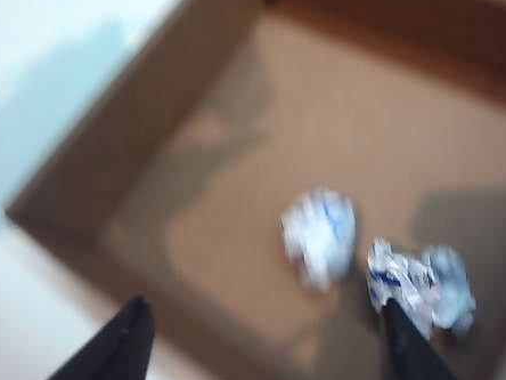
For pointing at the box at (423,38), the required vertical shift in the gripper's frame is down.
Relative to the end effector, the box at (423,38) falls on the right.
